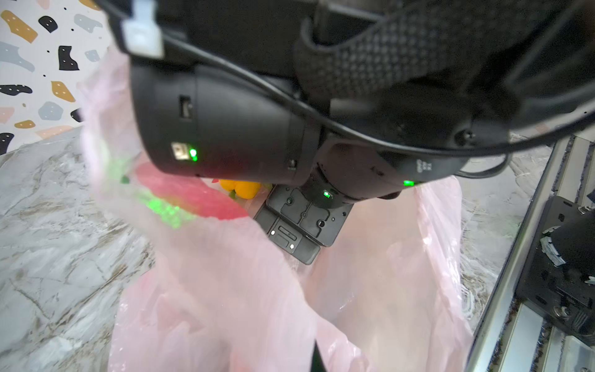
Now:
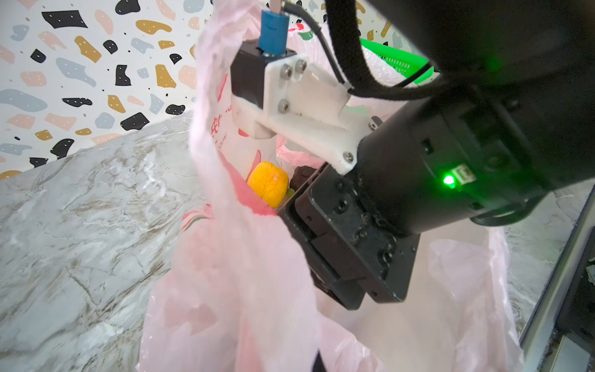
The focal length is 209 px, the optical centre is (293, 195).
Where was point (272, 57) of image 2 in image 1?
moved
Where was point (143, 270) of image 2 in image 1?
[103, 276]
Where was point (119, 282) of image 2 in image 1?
[75, 291]
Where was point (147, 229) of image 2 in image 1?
[106, 231]
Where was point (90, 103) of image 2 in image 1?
[30, 91]
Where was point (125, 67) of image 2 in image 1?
[69, 48]
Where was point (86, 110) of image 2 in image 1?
[25, 99]
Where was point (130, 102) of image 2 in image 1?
[80, 89]
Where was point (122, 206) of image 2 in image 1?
[76, 207]
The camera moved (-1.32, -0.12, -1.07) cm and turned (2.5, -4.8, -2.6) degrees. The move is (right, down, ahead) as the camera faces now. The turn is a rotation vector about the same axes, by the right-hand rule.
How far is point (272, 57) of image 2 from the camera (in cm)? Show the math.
Same point in image 1: it moved, so can't triangulate
Estimated depth ~ 10.6 cm
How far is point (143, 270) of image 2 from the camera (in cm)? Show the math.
Same point in image 1: (103, 276)
Lens distortion: small, but non-square pixels can throw off triangulation
Estimated depth ~ 28.8 cm
